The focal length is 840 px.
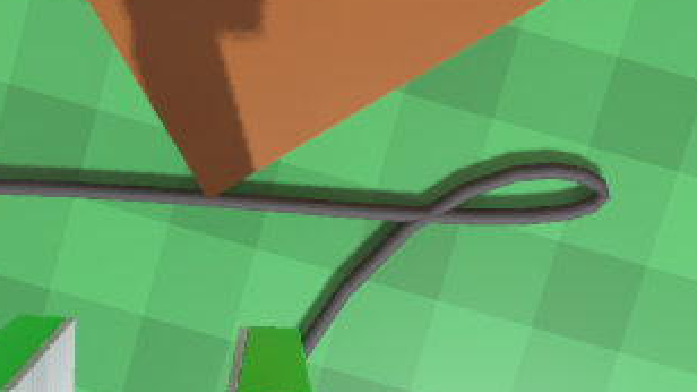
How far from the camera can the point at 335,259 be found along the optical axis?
0.747 feet

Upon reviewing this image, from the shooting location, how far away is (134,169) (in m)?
0.222

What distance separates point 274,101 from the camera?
0.156 metres

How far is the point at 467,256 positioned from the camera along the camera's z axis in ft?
0.751

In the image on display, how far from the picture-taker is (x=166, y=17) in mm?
153
